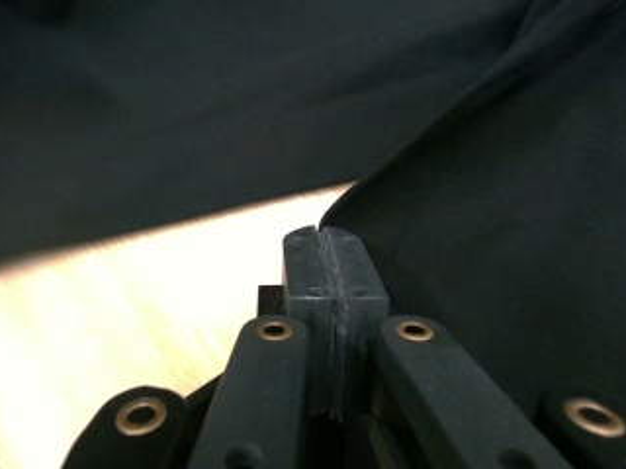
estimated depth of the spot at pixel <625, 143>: 6 in.
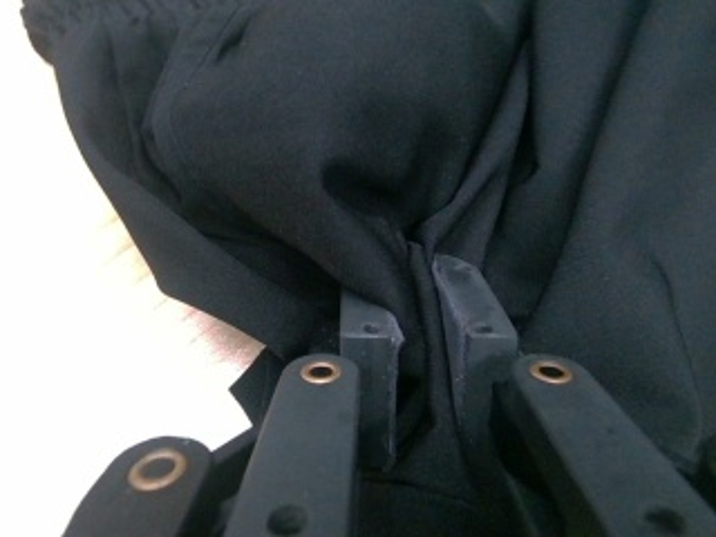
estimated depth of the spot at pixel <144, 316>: 5 in.
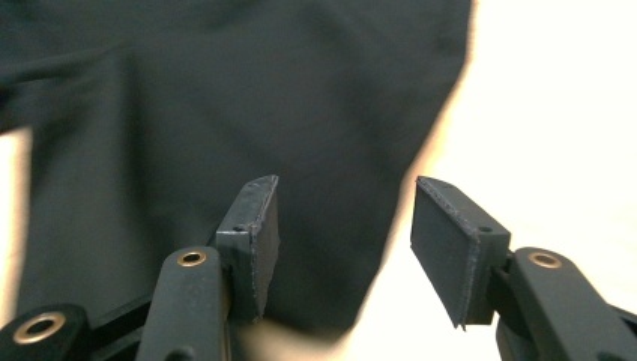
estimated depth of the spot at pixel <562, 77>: 9 in.
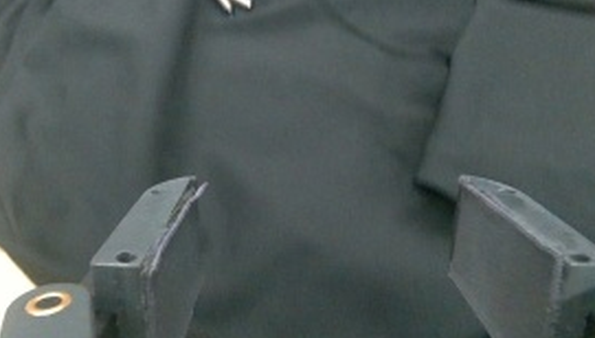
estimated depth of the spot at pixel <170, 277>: 3 in.
